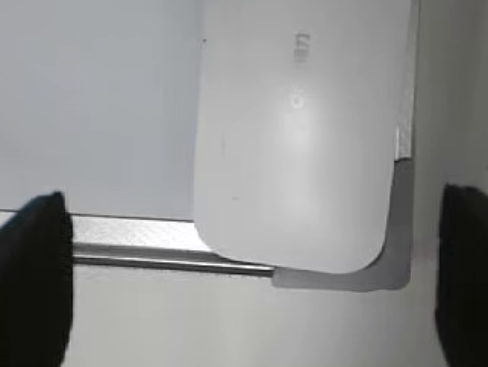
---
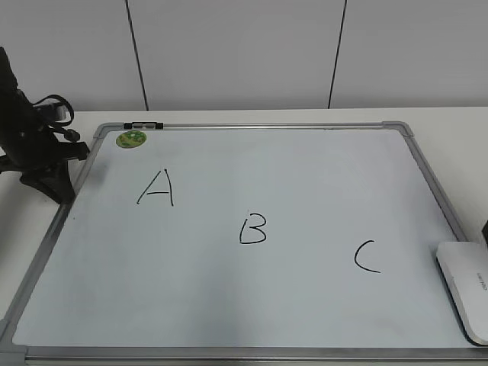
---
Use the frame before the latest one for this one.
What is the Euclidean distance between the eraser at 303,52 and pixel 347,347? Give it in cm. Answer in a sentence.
The straight-line distance between the eraser at 303,52 and pixel 347,347 is 12.0 cm.
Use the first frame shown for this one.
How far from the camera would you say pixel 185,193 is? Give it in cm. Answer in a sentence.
The estimated depth of pixel 185,193 from the camera is 27.3 cm.
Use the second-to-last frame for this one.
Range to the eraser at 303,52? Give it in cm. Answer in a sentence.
Along the camera's viewing axis, the eraser at 303,52 is 23.0 cm out.
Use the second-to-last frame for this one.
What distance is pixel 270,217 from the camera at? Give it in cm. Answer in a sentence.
The range from the camera to pixel 270,217 is 24.8 cm.
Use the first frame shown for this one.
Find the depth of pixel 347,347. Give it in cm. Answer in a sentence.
By my estimate, pixel 347,347 is 29.0 cm from the camera.
